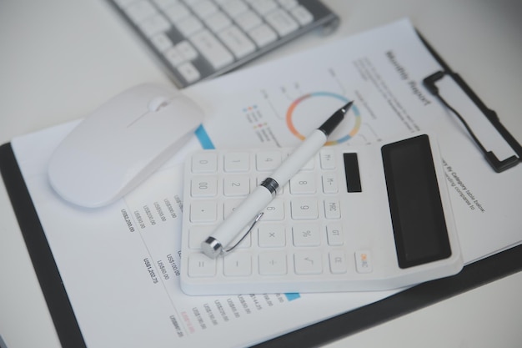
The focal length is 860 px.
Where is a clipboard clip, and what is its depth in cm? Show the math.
Location: (487, 113)
Edges: (434, 73), (515, 164)
Apparent size = √((515 - 434)² + (164 - 73)²) = 122 px
Actual size ≈ 7.9 cm
Distance from the camera = focal length × actual size / apparent size = 860 × 7.9 / 122 = 55.7 cm
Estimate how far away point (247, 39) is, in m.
0.59
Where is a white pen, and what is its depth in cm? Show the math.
Location: (268, 190)
Edges: (208, 255), (351, 102)
Apparent size = √((351 - 208)² + (255 - 102)²) = 209 px
Actual size ≈ 12.3 cm
Distance from the camera = focal length × actual size / apparent size = 860 × 12.3 / 209 = 50.6 cm
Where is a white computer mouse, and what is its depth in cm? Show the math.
Location: (122, 143)
Edges: (57, 190), (188, 98)
Apparent size = √((188 - 57)² + (190 - 98)²) = 160 px
Actual size ≈ 9.9 cm
Distance from the camera = focal length × actual size / apparent size = 860 × 9.9 / 160 = 53.2 cm
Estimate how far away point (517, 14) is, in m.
0.62
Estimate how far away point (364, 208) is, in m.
0.51
